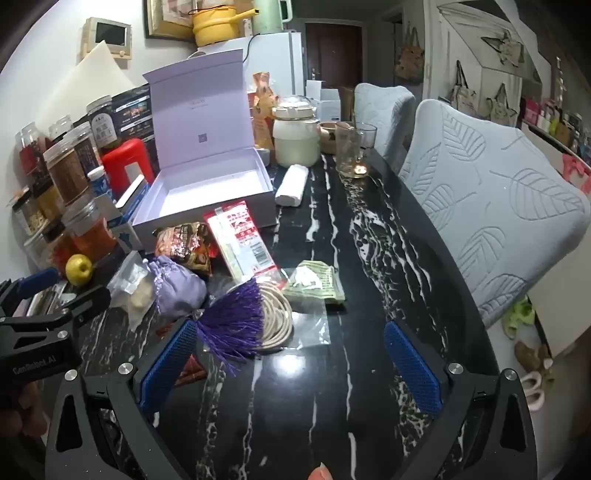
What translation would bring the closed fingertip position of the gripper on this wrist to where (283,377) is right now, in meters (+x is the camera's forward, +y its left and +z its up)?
(0.056, 0.008, -0.078)

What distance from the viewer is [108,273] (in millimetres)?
287

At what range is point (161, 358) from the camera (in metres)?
0.07

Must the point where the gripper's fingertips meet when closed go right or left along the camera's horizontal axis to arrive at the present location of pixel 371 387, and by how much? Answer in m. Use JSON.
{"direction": "right", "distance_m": 0.072}

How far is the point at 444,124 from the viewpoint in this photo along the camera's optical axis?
1.119 ft

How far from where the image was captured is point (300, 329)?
213 millimetres

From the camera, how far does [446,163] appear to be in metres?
0.35

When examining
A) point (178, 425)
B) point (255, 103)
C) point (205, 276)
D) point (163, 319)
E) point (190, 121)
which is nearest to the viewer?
point (178, 425)

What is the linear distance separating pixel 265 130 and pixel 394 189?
1.001 feet

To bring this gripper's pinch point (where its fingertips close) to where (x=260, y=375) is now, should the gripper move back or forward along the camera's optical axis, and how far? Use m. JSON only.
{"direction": "forward", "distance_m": 0.058}

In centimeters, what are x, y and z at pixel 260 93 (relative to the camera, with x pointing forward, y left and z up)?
(41.4, 6.6, 35.1)

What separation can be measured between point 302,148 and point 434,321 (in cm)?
39.7

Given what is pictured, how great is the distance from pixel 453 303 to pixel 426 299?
0.138 feet

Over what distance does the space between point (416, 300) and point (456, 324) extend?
61mm

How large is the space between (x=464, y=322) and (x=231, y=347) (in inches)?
10.33

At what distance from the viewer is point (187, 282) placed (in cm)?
23.1

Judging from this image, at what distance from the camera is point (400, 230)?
0.32 meters

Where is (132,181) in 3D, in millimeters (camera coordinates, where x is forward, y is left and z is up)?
(340, 300, 134)

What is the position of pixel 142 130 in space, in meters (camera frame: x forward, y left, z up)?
(0.377, 0.334, 0.274)

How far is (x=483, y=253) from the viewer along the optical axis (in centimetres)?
26.2

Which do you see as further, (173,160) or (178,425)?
(173,160)

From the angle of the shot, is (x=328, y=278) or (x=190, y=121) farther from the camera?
(x=190, y=121)

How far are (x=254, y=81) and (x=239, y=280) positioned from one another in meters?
0.53

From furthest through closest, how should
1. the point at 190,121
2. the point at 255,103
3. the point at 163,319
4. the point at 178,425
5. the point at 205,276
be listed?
the point at 255,103 > the point at 190,121 > the point at 205,276 > the point at 163,319 > the point at 178,425

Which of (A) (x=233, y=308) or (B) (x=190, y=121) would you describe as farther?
(B) (x=190, y=121)

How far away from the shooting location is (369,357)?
0.632 feet

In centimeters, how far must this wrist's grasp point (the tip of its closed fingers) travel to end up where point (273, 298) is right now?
9.2
